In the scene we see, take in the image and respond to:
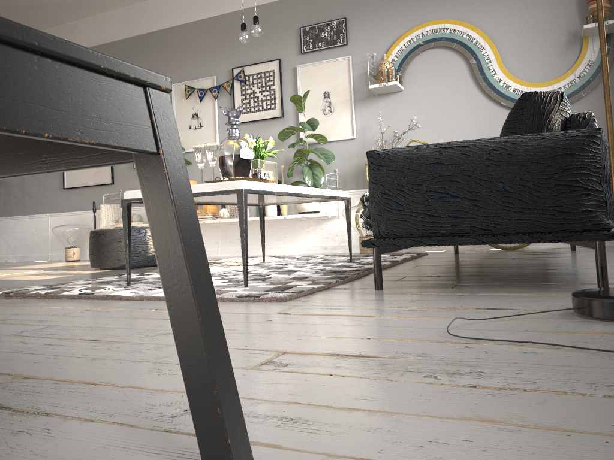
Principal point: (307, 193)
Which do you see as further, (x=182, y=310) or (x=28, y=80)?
(x=182, y=310)

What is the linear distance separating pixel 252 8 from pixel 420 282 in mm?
4122

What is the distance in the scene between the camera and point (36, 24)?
6.74 meters

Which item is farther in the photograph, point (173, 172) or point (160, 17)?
point (160, 17)

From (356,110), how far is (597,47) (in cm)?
207

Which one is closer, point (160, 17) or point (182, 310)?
point (182, 310)

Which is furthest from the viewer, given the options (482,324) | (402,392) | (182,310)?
(482,324)

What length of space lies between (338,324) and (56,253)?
6122 mm

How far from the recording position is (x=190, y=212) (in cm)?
57

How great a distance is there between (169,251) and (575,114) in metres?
2.02

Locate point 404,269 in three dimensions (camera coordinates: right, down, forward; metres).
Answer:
(0.56, 0.44, 3.07)

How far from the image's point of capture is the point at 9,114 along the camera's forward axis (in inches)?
15.8

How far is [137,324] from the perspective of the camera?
1.68 m

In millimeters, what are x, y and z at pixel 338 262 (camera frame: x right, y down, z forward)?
(217, 472, 3664)

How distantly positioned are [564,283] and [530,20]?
122 inches

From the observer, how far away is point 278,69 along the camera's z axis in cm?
543

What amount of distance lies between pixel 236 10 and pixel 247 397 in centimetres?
537

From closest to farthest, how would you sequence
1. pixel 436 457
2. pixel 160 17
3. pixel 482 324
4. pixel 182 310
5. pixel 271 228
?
1. pixel 182 310
2. pixel 436 457
3. pixel 482 324
4. pixel 271 228
5. pixel 160 17

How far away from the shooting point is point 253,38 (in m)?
5.60

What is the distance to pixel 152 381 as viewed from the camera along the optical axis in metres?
1.02

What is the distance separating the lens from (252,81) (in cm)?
556

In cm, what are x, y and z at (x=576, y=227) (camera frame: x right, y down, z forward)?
(95, 12, 187)

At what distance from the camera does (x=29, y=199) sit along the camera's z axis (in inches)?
273
